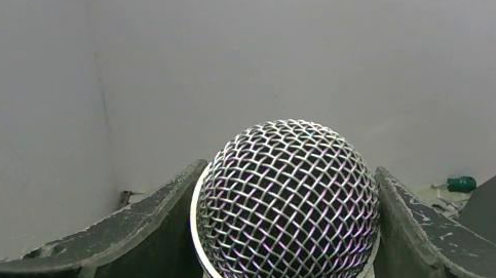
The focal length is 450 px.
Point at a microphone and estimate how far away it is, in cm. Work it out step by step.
Position in the image: (285, 219)
Opposite edges: (199, 258), (378, 219)
Size in the image = sqrt((378 - 199)^2 + (258 - 219)^2) = 183 px
True size: about 4.6 cm
Depth = focal length * true size / size in the image = 450 * 4.6 / 183 = 11.3 cm
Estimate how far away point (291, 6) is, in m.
0.76
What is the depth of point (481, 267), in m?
0.07
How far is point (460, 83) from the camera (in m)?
0.86
